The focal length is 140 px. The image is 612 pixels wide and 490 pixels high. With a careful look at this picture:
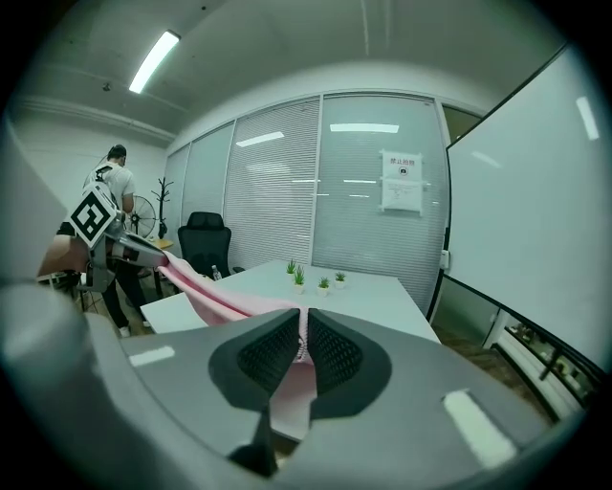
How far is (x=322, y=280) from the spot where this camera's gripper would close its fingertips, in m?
0.589

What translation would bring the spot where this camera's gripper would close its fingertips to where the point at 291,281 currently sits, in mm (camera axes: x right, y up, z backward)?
(-78, -185, -698)

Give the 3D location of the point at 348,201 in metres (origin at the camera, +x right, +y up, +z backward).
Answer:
(0.333, 0.304, -1.092)

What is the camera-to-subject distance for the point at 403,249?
38.55 inches

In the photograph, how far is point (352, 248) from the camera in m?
1.106

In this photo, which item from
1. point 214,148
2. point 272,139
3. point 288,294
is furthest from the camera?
point 214,148

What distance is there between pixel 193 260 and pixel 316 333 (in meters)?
1.540

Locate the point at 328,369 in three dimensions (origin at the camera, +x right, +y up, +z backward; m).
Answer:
(0.014, -0.084, -0.074)

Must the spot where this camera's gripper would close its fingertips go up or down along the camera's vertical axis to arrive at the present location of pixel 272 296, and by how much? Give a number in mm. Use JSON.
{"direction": "down", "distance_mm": 200}

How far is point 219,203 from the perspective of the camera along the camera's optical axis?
1570mm

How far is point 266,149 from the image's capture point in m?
1.300

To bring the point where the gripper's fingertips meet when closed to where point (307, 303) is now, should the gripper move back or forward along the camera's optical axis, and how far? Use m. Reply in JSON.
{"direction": "forward", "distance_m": 0.469}

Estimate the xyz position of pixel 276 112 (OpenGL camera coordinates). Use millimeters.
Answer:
(-316, 1376, -1247)

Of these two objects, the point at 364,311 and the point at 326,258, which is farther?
the point at 326,258

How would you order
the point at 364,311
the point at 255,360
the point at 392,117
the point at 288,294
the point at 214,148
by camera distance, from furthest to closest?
the point at 214,148 > the point at 392,117 > the point at 288,294 > the point at 364,311 > the point at 255,360

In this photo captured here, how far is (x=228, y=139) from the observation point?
1.496m

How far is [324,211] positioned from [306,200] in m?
0.182

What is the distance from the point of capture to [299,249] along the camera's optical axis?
125.0 centimetres

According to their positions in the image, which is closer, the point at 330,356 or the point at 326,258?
the point at 330,356

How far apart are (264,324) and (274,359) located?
2.4 centimetres

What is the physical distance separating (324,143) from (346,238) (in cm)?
84.4

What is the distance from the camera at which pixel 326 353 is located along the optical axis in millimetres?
79

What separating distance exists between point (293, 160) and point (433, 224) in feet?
4.209

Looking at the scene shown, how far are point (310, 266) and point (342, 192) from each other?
64.1cm

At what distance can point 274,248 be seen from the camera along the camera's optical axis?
133.1cm

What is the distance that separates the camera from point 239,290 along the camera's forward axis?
637 mm
